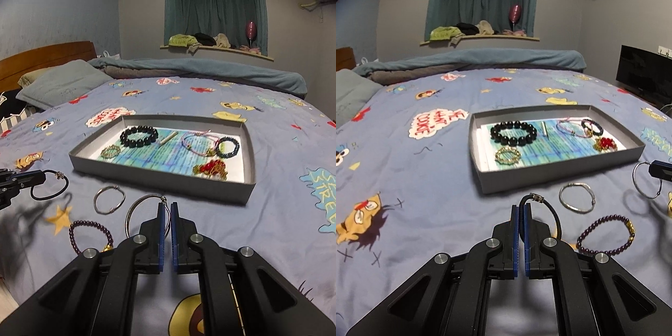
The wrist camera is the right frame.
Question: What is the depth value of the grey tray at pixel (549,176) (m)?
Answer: 0.208 m.

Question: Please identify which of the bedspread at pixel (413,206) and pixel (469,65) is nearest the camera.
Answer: The bedspread at pixel (413,206).

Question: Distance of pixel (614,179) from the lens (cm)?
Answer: 20.9 cm.

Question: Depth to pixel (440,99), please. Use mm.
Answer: 509 mm.

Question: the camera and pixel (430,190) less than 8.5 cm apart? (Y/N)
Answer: N.

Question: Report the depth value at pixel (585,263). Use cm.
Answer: 6.2 cm.

